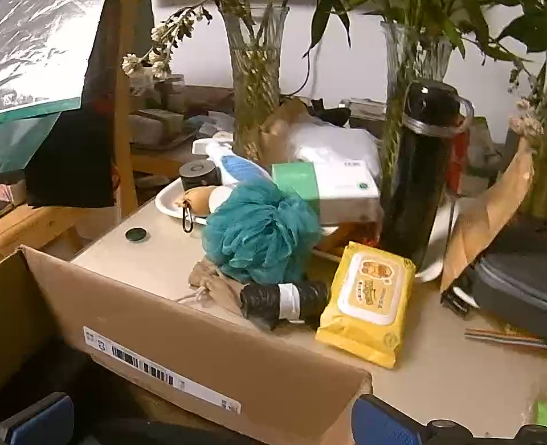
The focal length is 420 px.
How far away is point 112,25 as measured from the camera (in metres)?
0.753

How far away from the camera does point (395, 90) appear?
578 mm

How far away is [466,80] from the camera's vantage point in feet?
3.214

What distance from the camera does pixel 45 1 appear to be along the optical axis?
2.527 ft

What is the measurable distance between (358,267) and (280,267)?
0.290 ft

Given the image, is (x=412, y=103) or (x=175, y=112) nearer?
(x=412, y=103)

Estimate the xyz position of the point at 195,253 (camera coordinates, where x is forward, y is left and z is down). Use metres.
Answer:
(0.562, 0.103, 0.040)

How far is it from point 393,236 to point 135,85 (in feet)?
3.400

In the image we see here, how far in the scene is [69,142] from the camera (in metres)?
0.757

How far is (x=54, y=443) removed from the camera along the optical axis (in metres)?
0.091

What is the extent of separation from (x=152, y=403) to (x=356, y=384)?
0.159 metres

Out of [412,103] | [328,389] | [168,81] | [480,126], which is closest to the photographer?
[328,389]

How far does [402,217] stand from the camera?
0.507 meters

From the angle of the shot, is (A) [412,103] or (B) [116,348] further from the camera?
(A) [412,103]

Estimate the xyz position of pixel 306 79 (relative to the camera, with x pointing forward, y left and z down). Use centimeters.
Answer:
(120.8, -10.5, -42.1)

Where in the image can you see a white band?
[286, 300]

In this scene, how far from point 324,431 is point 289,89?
1.141 meters

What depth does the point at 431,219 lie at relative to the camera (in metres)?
0.506
